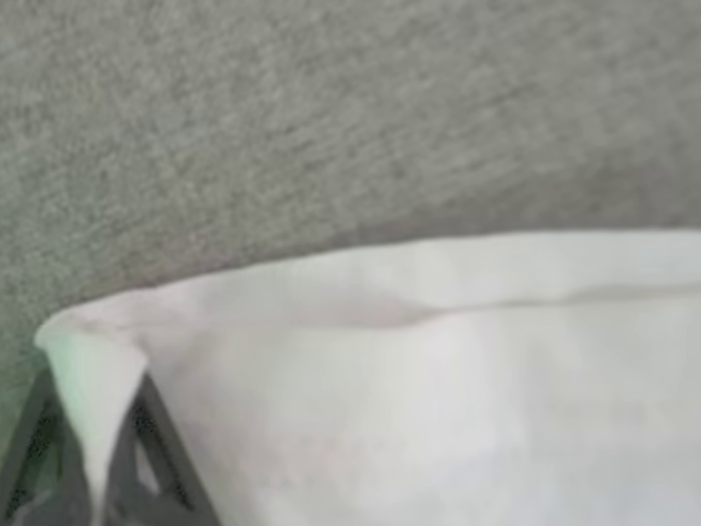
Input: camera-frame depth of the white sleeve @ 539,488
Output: Approx. 112 mm.
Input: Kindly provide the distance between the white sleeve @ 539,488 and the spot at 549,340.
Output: Approx. 18 mm.
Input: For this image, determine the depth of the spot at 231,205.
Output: Approx. 106 mm.
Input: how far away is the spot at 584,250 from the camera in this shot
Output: Approx. 122 mm.
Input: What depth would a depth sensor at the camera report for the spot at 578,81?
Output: Approx. 125 mm.
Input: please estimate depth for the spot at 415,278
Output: Approx. 112 mm.
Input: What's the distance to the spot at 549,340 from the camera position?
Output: Approx. 113 mm.
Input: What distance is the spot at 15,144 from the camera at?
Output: Approx. 95 mm.
